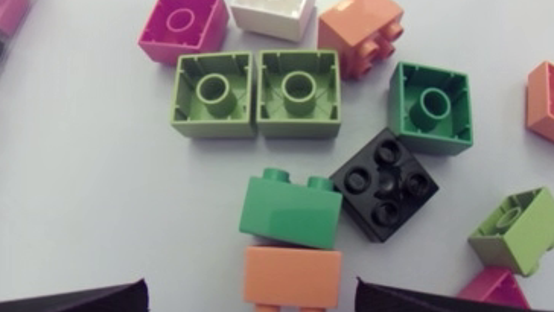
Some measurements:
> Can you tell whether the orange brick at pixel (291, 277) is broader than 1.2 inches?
No.
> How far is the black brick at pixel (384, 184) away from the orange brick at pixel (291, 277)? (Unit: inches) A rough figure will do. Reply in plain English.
I get 2 inches.
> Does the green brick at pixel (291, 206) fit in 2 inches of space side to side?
Yes.
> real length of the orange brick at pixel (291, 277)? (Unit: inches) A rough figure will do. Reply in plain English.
I'd guess 1 inch.
